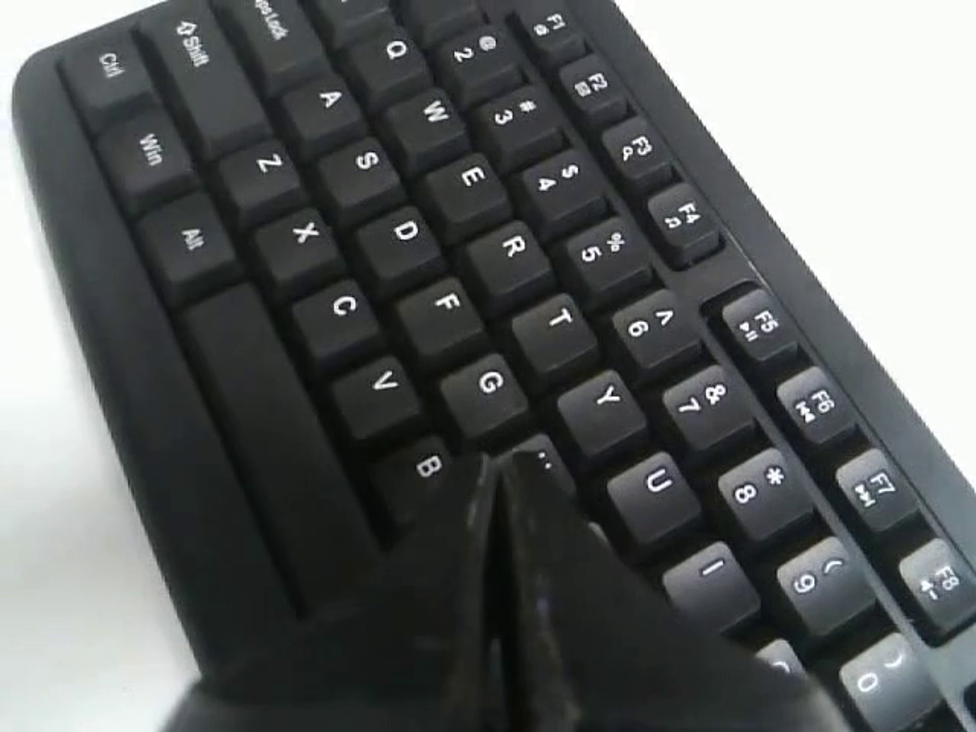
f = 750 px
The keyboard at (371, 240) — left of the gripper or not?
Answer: Yep.
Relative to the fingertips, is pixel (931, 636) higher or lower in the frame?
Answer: Lower.
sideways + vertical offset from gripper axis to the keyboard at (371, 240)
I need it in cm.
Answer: 2.5 centimeters to the left / 3.7 centimeters up.
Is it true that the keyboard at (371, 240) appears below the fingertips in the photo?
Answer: Nope.
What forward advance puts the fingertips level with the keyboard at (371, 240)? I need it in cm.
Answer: 5.5 centimeters.
